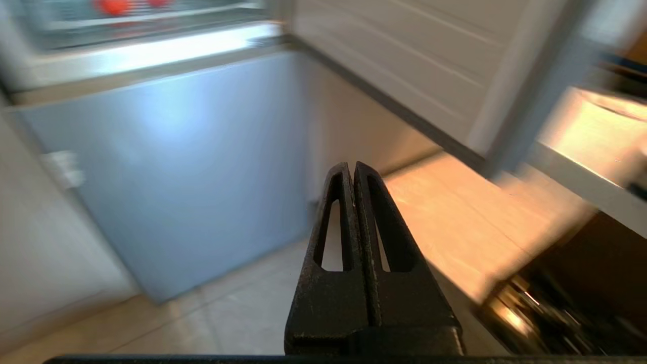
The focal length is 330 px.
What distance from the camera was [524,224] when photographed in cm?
148.0

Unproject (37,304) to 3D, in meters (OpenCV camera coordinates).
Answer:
(-0.831, 0.363, 0.954)

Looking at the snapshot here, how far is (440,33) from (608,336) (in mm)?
1185

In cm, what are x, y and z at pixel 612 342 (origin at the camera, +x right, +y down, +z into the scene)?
(93.0, 51.4, 102.3)

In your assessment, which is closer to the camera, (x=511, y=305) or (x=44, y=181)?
(x=44, y=181)

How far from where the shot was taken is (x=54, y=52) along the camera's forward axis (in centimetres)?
61.0

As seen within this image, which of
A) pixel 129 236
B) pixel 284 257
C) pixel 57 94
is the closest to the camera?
pixel 57 94

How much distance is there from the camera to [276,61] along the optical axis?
2.604 ft

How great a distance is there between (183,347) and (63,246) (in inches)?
18.32

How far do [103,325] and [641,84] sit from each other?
1540mm

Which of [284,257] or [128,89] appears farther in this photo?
[284,257]

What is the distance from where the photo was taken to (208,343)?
1.06 m

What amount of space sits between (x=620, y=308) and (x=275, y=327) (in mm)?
1130

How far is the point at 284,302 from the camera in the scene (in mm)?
1161

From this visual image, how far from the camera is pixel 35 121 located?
1.955 ft

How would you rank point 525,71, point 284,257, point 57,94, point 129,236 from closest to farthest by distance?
point 525,71
point 57,94
point 129,236
point 284,257

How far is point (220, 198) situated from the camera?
0.96 metres

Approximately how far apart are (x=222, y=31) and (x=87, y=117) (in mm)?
336

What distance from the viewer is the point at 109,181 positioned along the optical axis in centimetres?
74.6

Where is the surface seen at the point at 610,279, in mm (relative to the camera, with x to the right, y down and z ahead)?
(927, 316, 1025)

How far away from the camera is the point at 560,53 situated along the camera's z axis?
34.6 cm

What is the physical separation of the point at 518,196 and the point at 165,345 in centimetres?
164.4

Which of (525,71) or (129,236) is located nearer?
(525,71)
